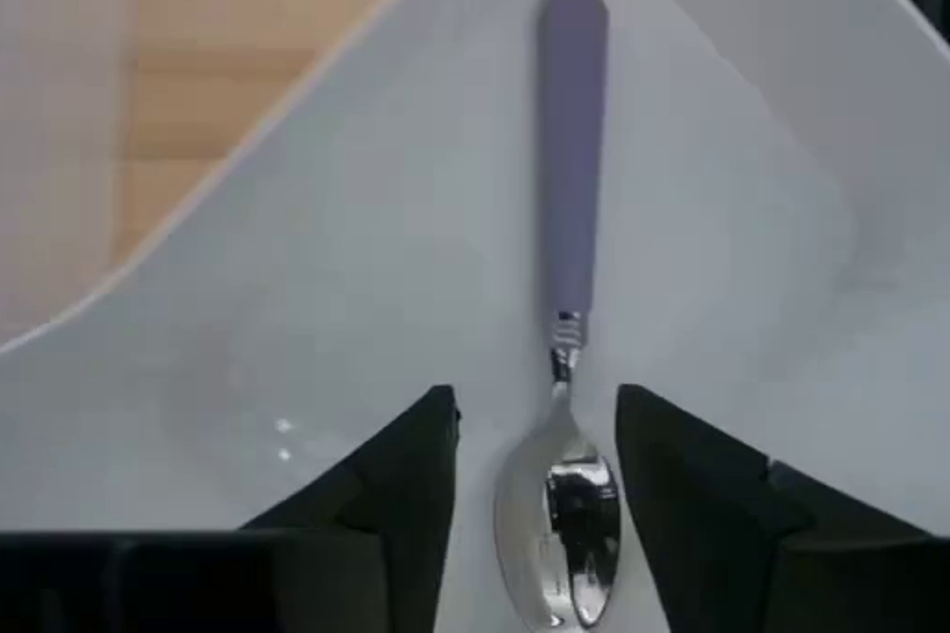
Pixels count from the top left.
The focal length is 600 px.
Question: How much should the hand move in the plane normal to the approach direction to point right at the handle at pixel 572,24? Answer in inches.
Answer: Right by 0.5 inches, up by 2.7 inches

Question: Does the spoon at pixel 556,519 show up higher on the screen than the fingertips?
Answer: No

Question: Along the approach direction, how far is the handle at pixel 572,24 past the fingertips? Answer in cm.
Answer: 7.9 centimeters

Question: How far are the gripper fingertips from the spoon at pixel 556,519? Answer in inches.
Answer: 2.4 inches

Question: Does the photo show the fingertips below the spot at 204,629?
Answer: No

